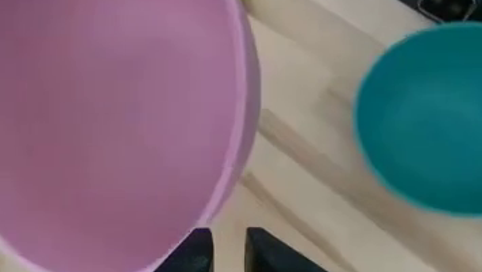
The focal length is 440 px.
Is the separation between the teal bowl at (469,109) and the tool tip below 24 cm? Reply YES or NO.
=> NO.
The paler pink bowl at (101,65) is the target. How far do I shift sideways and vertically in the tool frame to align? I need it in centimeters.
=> 6 cm to the left and 3 cm up.
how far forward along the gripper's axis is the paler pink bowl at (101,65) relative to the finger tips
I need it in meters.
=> 0.12 m.
